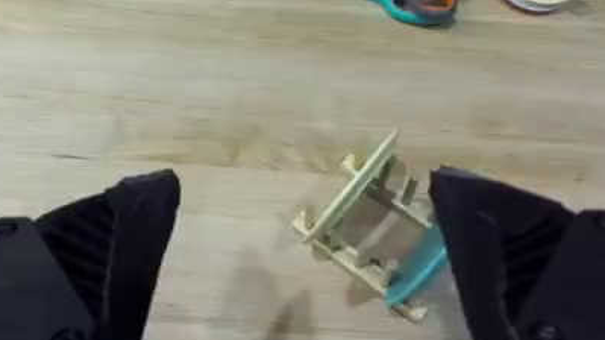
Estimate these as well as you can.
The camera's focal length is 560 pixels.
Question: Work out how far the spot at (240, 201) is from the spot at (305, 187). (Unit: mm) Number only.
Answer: 59

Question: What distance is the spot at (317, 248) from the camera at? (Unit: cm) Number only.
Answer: 46.8

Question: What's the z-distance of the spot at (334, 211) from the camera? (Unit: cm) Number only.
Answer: 37.7

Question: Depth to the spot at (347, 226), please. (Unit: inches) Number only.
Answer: 18.8

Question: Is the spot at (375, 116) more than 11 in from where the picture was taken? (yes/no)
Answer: Yes.

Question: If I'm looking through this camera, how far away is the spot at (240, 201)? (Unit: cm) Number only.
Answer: 48.8

